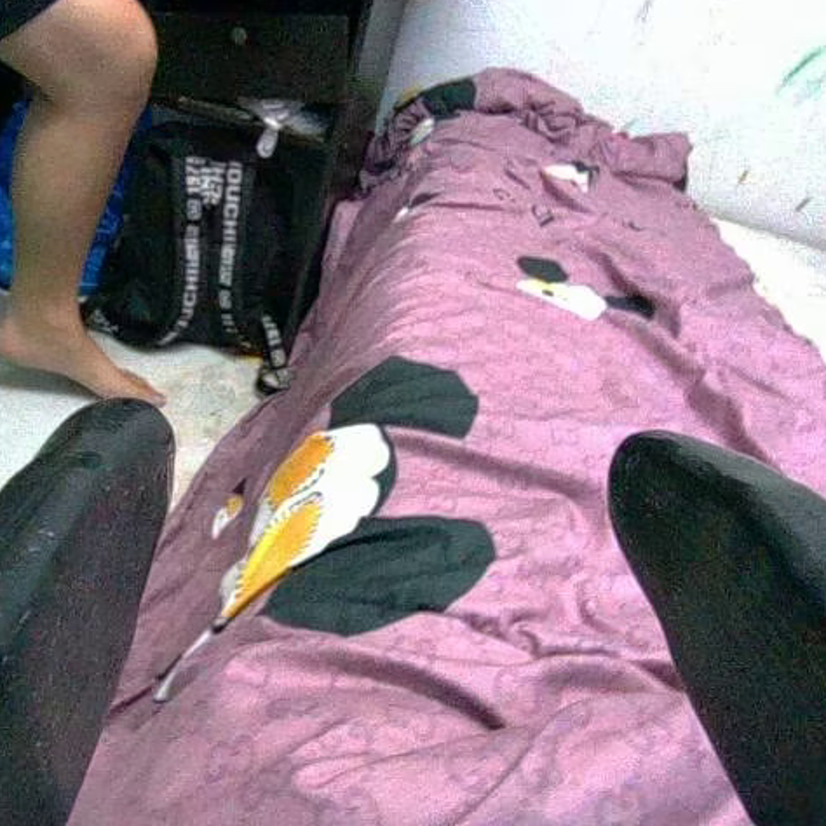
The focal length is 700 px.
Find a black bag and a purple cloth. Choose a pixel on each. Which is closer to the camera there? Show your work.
Black bag: pixel (197, 272), depth ≈ 110.1 cm
Purple cloth: pixel (527, 703), depth ≈ 21.8 cm
Compare the depths: 21.8 < 110.1
Answer: purple cloth
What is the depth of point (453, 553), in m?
0.300
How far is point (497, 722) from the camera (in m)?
0.209
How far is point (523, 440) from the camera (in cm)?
39.2
